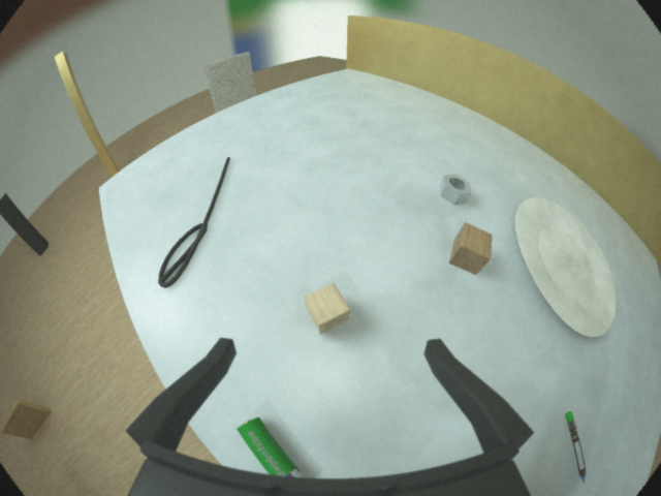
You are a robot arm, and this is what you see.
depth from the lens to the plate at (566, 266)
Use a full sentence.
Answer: The distance between the lens and the plate at (566, 266) is 0.229 metres.
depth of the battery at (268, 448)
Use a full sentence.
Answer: The distance between the lens and the battery at (268, 448) is 0.128 metres.
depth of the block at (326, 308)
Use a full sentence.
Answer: The distance between the lens and the block at (326, 308) is 0.185 metres.
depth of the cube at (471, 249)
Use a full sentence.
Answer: The distance between the lens and the cube at (471, 249) is 0.209 metres.
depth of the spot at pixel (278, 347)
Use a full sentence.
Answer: The distance between the lens and the spot at pixel (278, 347) is 0.192 metres.
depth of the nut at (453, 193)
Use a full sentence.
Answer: The distance between the lens and the nut at (453, 193) is 0.281 metres.
